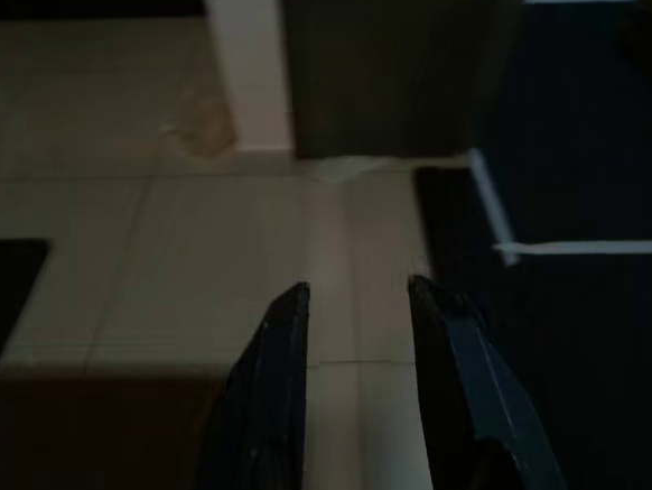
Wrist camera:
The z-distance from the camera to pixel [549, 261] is 94.4 cm.
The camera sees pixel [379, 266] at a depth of 95.8 cm.
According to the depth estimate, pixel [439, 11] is 86.7 cm from the camera.
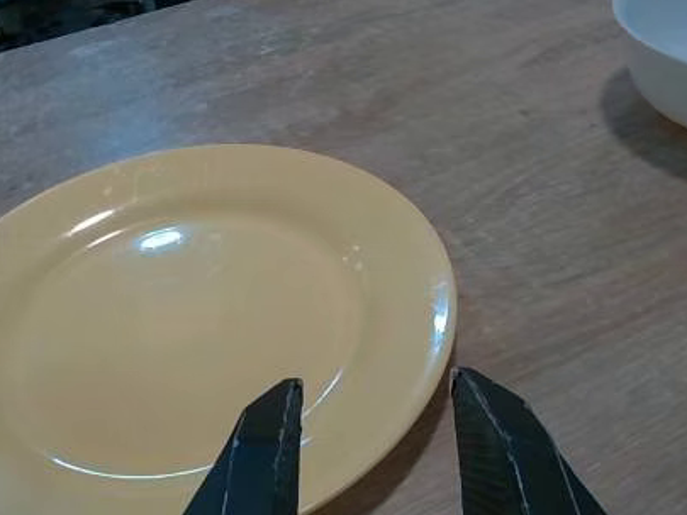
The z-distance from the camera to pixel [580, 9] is 44.2 cm.
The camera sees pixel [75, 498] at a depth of 18.9 cm.
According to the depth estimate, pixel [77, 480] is 19.6 cm from the camera.
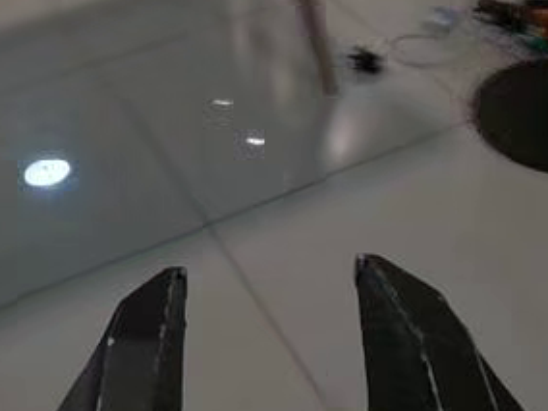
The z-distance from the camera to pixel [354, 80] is 149.3 cm.
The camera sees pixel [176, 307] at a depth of 13.1 cm.
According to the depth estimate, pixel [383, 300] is 10.3 cm from the camera.
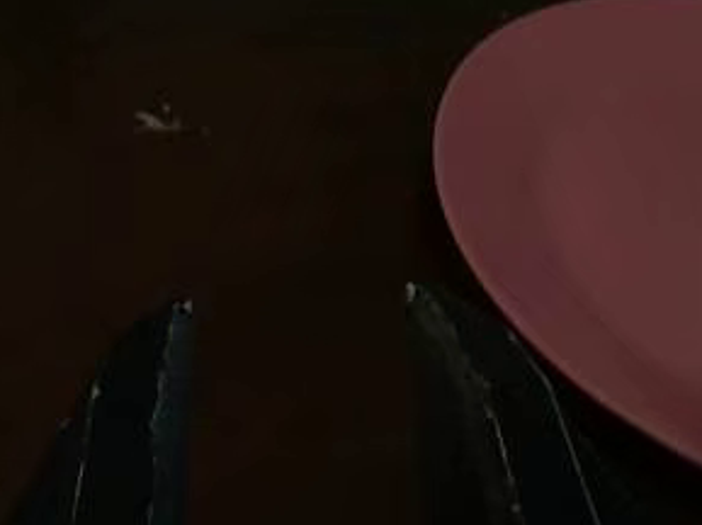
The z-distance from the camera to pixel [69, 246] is 26.1 cm.
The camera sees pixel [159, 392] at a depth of 8.4 cm.
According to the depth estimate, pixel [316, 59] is 33.7 cm from the camera.
